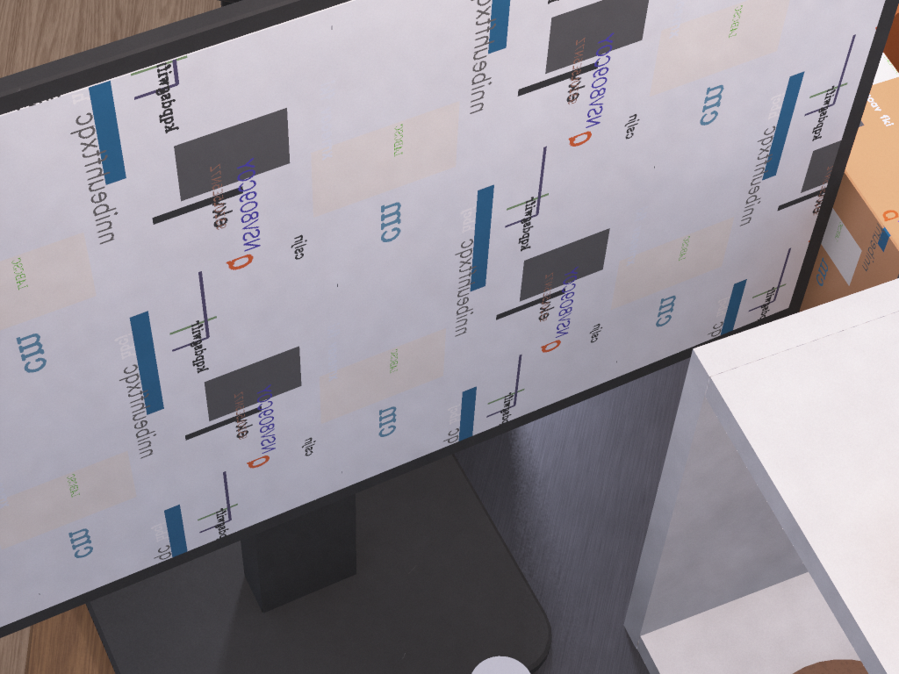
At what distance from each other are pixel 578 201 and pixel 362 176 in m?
0.124

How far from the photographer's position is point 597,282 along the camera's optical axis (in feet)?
2.890

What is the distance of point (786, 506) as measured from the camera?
2.514 ft

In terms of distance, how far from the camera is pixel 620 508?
1.066 meters

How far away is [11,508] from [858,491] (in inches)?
13.91

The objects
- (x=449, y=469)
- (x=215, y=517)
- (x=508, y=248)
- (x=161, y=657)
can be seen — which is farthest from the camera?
(x=449, y=469)

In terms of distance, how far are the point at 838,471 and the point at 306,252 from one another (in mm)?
235

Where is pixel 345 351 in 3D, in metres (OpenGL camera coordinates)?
(-0.045, -0.006, -0.826)

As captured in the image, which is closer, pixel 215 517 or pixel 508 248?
pixel 508 248

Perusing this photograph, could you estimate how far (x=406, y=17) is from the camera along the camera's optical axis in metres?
0.673

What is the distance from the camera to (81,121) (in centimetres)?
63.8

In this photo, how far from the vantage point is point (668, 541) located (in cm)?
92.0

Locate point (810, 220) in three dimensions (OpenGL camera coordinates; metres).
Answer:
(0.178, 0.057, -0.931)

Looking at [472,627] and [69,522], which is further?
[472,627]

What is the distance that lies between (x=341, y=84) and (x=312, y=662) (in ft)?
1.336

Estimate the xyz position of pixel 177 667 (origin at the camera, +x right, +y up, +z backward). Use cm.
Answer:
(-14.2, -17.3, -99.0)

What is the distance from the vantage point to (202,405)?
0.807m

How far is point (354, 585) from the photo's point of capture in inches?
40.21

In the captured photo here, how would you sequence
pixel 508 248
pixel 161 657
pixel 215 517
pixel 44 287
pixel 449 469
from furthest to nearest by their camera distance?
pixel 449 469, pixel 161 657, pixel 215 517, pixel 508 248, pixel 44 287

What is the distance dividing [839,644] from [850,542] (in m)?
0.267

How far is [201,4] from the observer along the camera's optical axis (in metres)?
2.231

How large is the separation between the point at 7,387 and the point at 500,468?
1.321 ft

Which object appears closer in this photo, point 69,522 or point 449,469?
point 69,522
